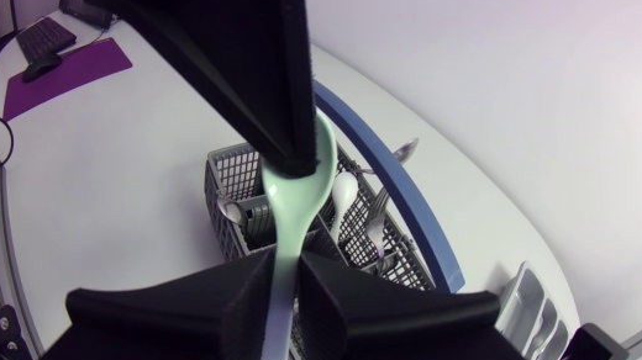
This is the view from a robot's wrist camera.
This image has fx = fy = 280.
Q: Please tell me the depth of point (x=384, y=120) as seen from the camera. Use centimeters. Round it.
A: Close to 64 centimetres.
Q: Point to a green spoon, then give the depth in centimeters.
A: (x=305, y=196), 9 centimetres
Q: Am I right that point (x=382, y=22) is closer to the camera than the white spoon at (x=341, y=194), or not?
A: nope
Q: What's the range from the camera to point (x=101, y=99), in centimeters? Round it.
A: Roughly 41 centimetres.
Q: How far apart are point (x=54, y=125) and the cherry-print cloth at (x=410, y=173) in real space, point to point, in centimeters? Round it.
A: This image doesn't seem to have a cherry-print cloth in it.
